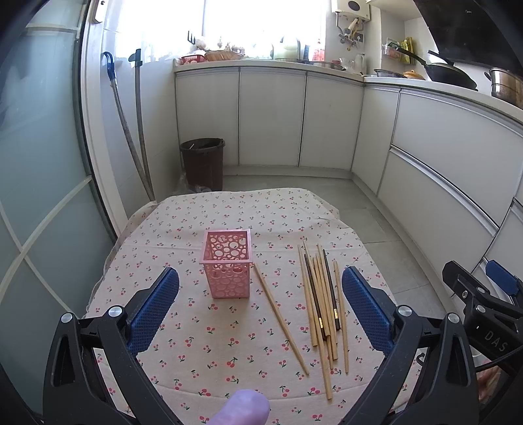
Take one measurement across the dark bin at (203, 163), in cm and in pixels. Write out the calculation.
Real size: about 22.0 cm
Opposite edges: (183, 164), (223, 164)
Apparent size = 223 - 183 = 40 px
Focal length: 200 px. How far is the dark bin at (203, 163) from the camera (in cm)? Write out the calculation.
Distance from the camera = focal length * real size / apparent size = 200 * 22.0 / 40 = 110.0 cm
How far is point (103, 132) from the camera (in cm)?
35.6
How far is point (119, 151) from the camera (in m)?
0.557
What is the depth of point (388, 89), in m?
0.777
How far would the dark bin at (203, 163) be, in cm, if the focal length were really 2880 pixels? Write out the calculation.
Distance from the camera = focal length * real size / apparent size = 2880 * 22.0 / 40 = 1584.0 cm
